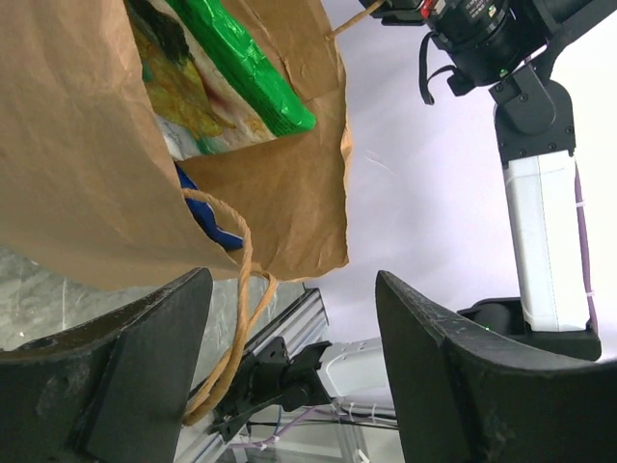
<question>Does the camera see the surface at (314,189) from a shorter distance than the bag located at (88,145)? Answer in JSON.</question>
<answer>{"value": false}</answer>
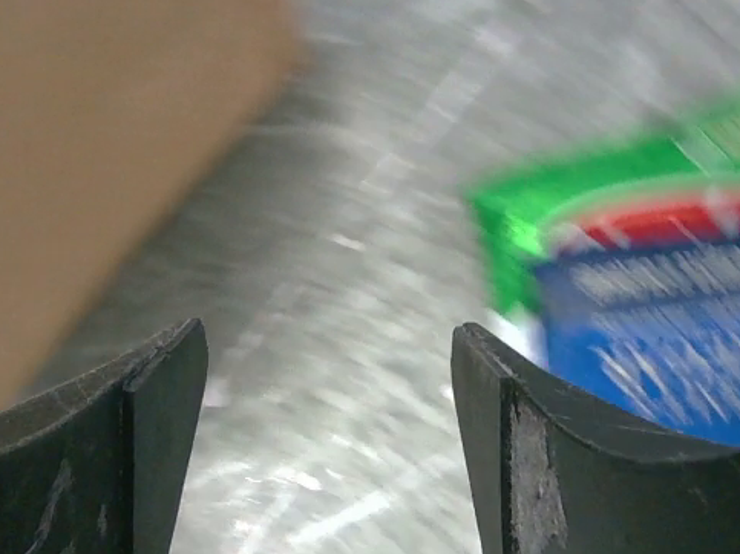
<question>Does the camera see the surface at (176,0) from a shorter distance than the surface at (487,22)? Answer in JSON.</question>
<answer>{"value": true}</answer>
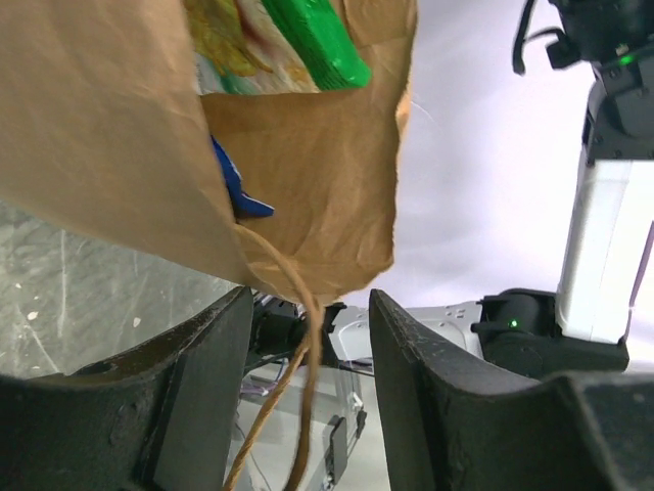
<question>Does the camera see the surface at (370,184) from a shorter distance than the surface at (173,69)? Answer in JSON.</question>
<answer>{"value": false}</answer>
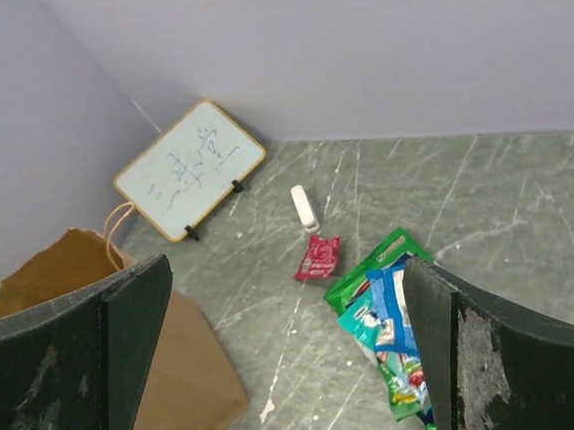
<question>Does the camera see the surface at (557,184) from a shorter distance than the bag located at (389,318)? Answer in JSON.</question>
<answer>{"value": false}</answer>
